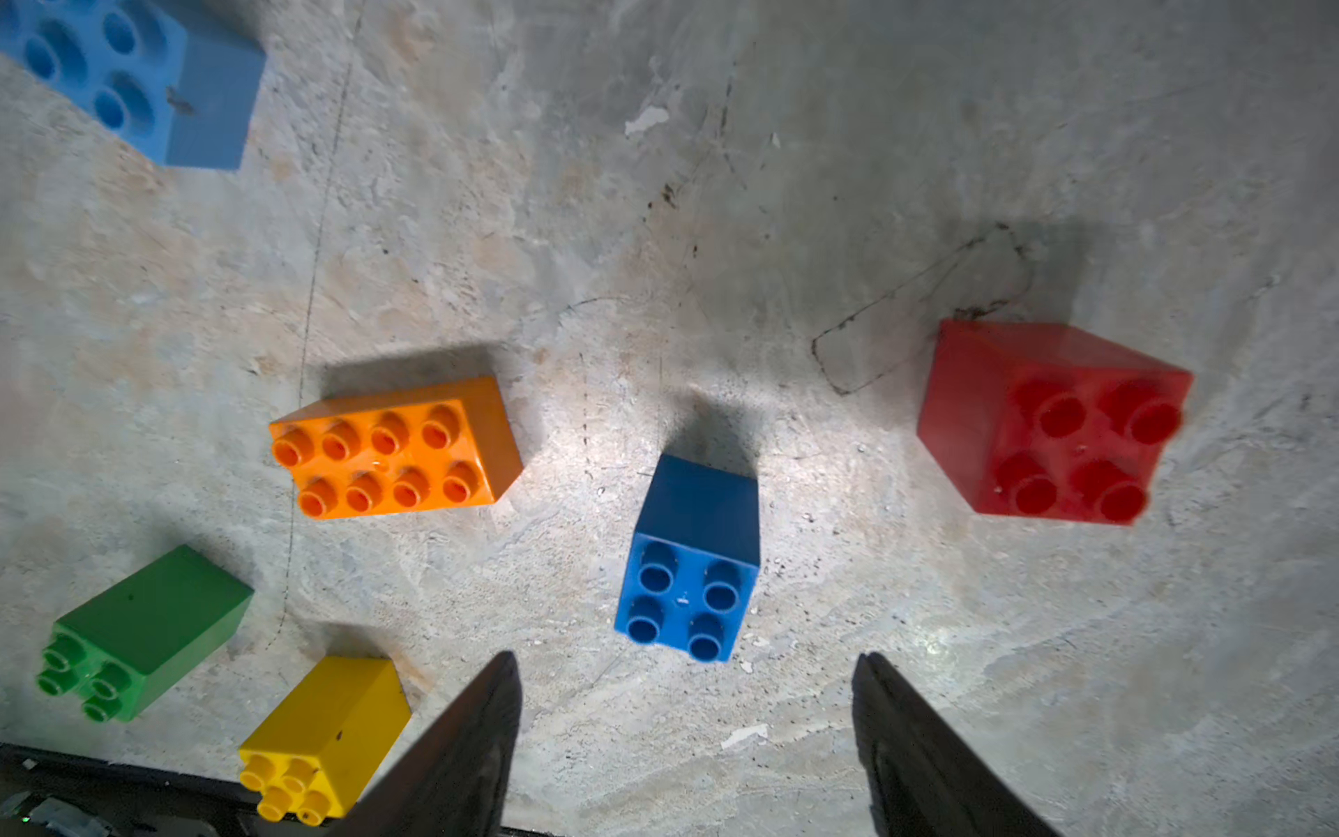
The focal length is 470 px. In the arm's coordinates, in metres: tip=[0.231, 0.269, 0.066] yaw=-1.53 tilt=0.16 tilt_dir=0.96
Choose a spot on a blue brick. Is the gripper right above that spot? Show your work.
Blue brick: pixel (146, 62)
Where the gripper would land: (696, 595)
Gap right in the picture ≈ -0.125 m
Gap up in the picture ≈ 0.110 m
Picture right, in the arm's axes = (cos(yaw), sin(yaw)) = (cos(-1.53), sin(-1.53)) = (0.041, -0.999)
Picture up, in the arm's axes = (-sin(yaw), cos(yaw)) = (0.999, 0.041)
Move = gap right · picture right + gap up · picture up = -0.125 · (0.041, -0.999) + 0.110 · (0.999, 0.041) = (0.105, 0.129) m
Goal = tip + move = (0.231, 0.269) + (0.105, 0.129) = (0.336, 0.398) m
Length of the move = √(0.105² + 0.129²) = 0.166 m
Lined up (within 0.02 m)? 0.166 ≥ 0.02, so no
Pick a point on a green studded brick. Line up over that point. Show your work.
Green studded brick: pixel (127, 643)
Where the gripper would land: (696, 595)
Gap right in the picture ≈ -0.192 m
Gap up in the picture ≈ -0.045 m
Picture right, in the arm's axes = (cos(yaw), sin(yaw)) = (cos(-1.53), sin(-1.53)) = (0.041, -0.999)
Picture up, in the arm's axes = (-sin(yaw), cos(yaw)) = (0.999, 0.041)
Move = gap right · picture right + gap up · picture up = -0.192 · (0.041, -0.999) + (-0.045) · (0.999, 0.041) = (-0.053, 0.190) m
Goal = tip + move = (0.231, 0.269) + (-0.053, 0.190) = (0.178, 0.459) m
Length of the move = √((-0.053)² + 0.190²) = 0.197 m
Lined up already (within 0.02 m)? 0.197 ≥ 0.02, so no
